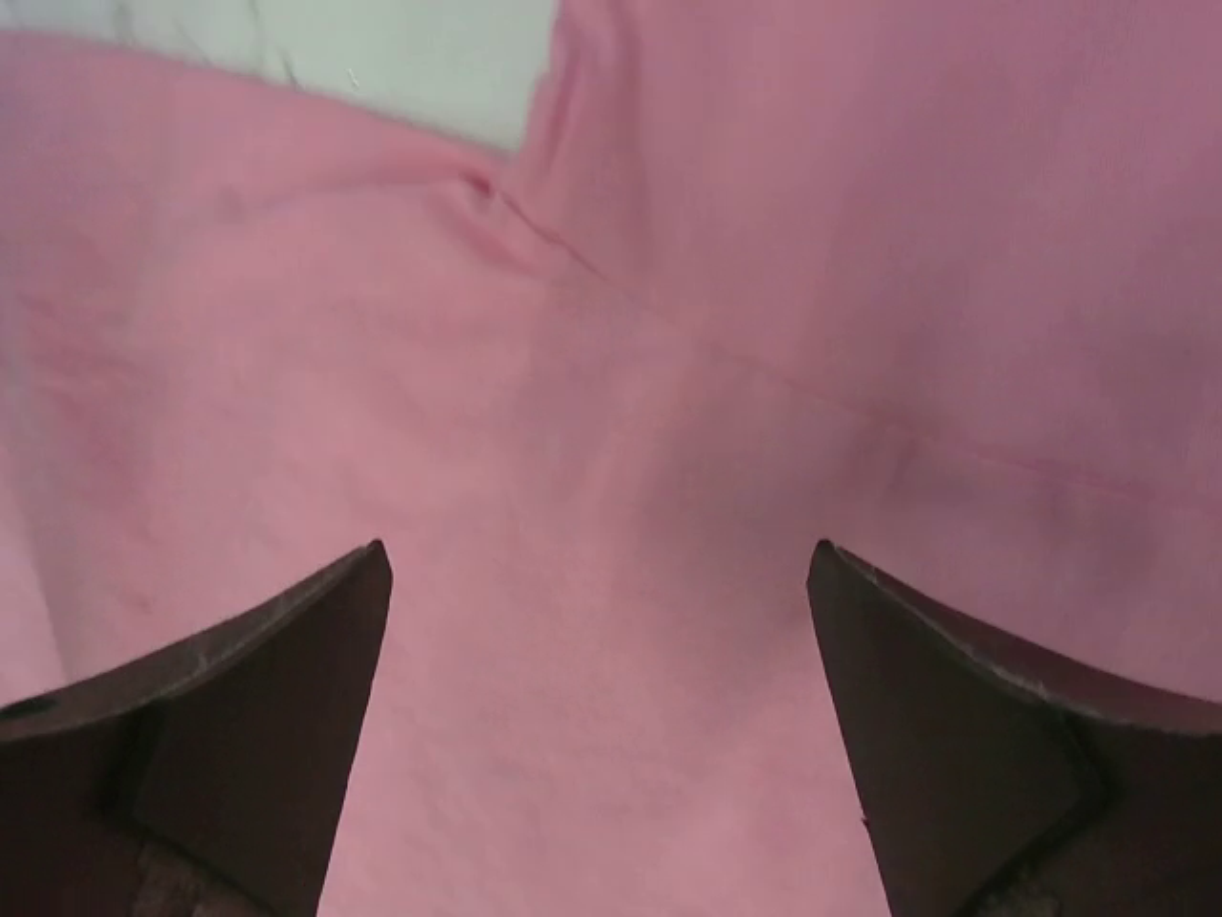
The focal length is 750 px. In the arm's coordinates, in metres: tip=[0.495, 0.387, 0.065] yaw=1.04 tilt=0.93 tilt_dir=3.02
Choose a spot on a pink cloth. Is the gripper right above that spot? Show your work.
Pink cloth: at (854, 272)
Spot straight below the gripper: (681, 537)
Error right in the image ≈ 0.042 m
Error up in the image ≈ 0.062 m
Image right, in the arm's axes = (cos(yaw), sin(yaw)) = (cos(1.04), sin(1.04)) = (0.506, 0.862)
Image up, in the arm's axes = (-sin(yaw), cos(yaw)) = (-0.862, 0.506)
Move = error right × image right + error up × image up = 0.042 × (0.506, 0.862) + 0.062 × (-0.862, 0.506) = (-0.032, 0.068) m
Target = tip + move = (0.495, 0.387) + (-0.032, 0.068) = (0.463, 0.455) m
Distance to move = √((-0.032)² + 0.068²) = 0.075 m
Lined up (within 0.02 m)? 0.075 ≥ 0.02, so no
